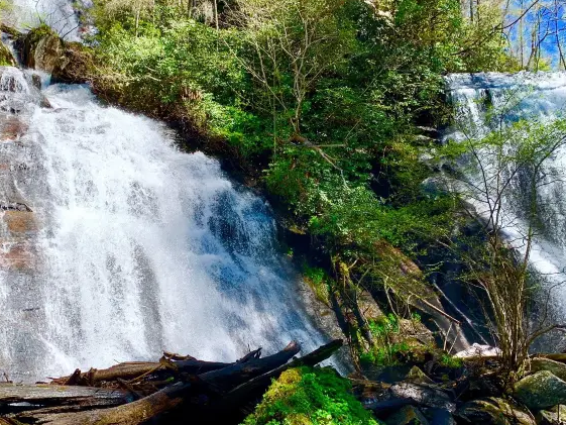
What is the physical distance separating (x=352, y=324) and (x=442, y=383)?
11.1 feet

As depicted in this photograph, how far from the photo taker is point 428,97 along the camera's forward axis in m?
14.4

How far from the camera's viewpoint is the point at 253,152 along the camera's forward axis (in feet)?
43.8

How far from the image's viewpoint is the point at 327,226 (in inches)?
441

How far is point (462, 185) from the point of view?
10945 millimetres

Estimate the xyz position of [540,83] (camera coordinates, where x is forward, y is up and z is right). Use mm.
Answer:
(14924, 3794, 7561)

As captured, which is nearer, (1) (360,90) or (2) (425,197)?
(2) (425,197)

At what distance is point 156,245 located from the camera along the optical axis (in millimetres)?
9554

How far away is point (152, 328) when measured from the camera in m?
8.11

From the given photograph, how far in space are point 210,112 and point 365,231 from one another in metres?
5.85

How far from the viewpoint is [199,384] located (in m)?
5.32

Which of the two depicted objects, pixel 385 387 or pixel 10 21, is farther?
pixel 10 21

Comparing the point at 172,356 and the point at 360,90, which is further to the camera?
the point at 360,90

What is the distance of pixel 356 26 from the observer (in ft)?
50.8

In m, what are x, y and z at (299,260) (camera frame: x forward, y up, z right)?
(11.45, -1.13, 0.37)

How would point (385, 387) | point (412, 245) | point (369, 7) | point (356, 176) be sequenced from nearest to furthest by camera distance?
point (385, 387) < point (412, 245) < point (356, 176) < point (369, 7)

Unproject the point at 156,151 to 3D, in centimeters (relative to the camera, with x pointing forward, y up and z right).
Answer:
(1227, 151, -315)

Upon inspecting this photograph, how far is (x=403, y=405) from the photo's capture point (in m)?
5.67

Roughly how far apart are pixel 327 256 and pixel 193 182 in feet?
11.9

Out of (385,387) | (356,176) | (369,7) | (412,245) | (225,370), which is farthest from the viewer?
(369,7)

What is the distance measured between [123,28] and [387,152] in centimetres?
1028

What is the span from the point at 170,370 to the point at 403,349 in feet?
17.5

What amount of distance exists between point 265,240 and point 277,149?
9.23ft
